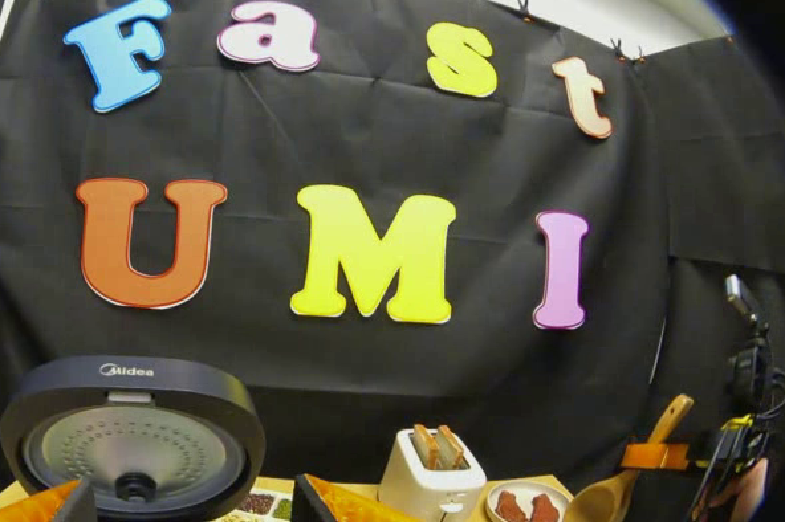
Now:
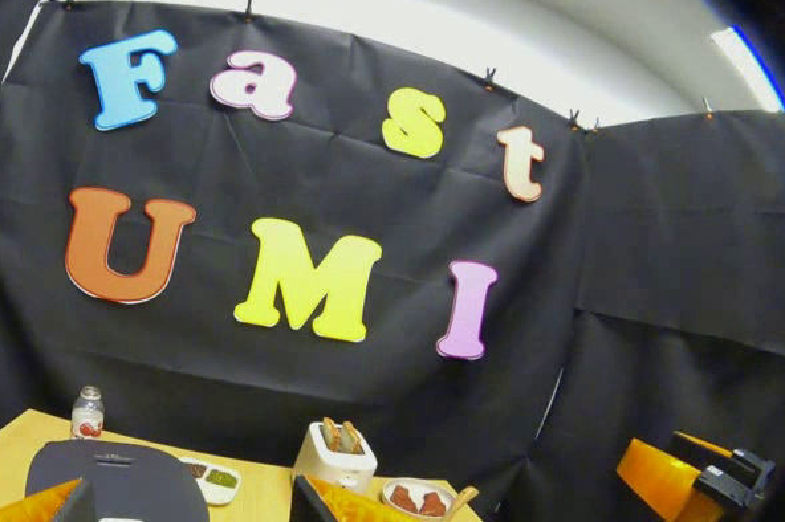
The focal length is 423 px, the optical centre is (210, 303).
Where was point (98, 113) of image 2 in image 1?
[95, 94]
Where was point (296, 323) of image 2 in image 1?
[367, 309]
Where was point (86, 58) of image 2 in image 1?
[71, 38]
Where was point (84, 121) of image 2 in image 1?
[80, 105]
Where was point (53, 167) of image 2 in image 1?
[54, 162]
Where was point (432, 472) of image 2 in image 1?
[534, 467]
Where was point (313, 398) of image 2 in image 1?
[396, 396]
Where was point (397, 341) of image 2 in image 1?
[486, 316]
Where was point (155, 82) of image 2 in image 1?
[154, 50]
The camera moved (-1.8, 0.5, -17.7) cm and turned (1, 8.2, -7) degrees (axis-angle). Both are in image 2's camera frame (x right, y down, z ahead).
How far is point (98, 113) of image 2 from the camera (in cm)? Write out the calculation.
Same point in image 1: (95, 94)
Lens distortion: too large to triangulate
Depth ≈ 96.5 cm
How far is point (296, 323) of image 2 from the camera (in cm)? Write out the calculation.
Same point in image 1: (367, 309)
Lens distortion: too large to triangulate
Depth ≈ 100.0 cm
